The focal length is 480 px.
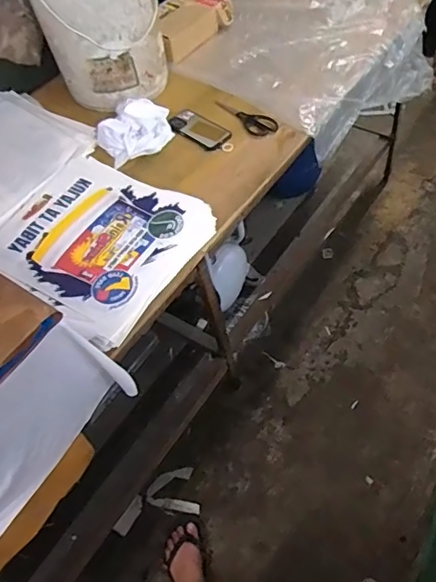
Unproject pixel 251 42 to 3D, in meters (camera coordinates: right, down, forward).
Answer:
(0.100, -0.717, 1.392)

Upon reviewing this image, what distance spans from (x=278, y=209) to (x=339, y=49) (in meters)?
0.76

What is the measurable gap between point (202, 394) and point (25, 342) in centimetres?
70.9

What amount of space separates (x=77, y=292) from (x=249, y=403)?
0.80 m

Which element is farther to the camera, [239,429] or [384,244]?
[384,244]

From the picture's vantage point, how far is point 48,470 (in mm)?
821

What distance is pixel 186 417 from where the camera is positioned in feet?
4.27

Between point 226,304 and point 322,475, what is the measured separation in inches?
23.84

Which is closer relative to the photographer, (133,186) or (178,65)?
(133,186)

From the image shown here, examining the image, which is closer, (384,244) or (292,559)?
(292,559)

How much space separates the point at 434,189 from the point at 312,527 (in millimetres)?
1454

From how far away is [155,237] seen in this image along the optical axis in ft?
3.20

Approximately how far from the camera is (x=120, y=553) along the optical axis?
1358 mm

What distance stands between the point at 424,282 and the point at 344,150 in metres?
0.72

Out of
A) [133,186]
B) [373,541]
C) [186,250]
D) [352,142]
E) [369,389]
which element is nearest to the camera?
[186,250]

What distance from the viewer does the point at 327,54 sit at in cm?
132.1

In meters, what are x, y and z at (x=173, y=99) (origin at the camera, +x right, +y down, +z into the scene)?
(-0.114, -0.512, 1.308)

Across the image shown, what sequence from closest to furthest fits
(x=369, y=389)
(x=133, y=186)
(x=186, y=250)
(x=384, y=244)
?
(x=186, y=250) → (x=133, y=186) → (x=369, y=389) → (x=384, y=244)

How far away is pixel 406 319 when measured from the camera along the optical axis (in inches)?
64.70

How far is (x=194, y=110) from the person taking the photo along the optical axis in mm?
1259

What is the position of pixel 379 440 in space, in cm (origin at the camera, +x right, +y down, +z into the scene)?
(49.8, 46.0, 143.3)

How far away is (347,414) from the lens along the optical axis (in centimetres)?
149.8

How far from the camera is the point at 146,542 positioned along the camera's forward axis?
1365 mm
